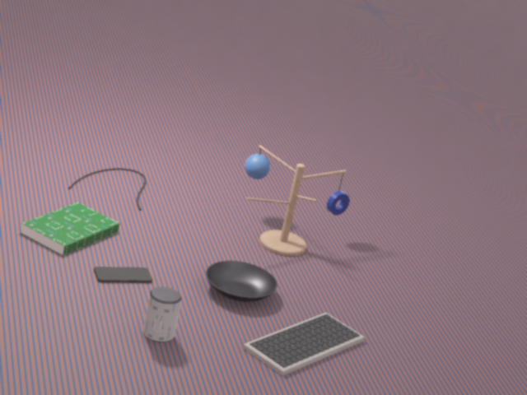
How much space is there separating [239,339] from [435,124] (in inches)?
75.51

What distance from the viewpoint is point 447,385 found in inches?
111.95

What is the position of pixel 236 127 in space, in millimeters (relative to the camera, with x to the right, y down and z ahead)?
(-91, -237, 4084)

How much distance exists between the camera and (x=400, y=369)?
2.869m

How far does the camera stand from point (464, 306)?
10.586ft

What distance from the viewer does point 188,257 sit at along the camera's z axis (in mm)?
3169

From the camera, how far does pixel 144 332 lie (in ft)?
9.093

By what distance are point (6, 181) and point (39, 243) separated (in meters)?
0.361

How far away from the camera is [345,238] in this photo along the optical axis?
3.466 m

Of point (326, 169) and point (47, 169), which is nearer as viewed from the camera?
point (47, 169)

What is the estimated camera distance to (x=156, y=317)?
2.734 meters

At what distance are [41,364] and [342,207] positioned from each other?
1.117 meters

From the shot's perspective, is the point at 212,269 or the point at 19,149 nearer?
the point at 212,269

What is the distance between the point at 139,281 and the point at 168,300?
0.931 ft

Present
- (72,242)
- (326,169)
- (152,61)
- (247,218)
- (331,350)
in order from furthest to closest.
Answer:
(152,61) → (326,169) → (247,218) → (72,242) → (331,350)

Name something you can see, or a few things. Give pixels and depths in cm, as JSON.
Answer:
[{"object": "phone", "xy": [123, 275], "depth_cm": 299.6}, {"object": "ball", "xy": [257, 166], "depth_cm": 336.3}]

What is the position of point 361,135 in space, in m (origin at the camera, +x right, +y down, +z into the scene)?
(0.349, -0.221, 4.260)

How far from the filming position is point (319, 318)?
2.979 m
